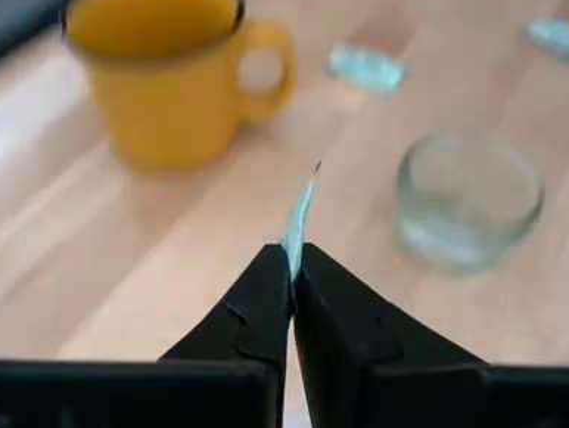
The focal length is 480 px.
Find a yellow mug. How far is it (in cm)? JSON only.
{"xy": [159, 33], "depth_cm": 33.8}
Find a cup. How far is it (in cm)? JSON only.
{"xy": [470, 194], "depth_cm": 28.6}
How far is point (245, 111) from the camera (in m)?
0.33
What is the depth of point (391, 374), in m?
0.05
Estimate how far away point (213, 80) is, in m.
0.28
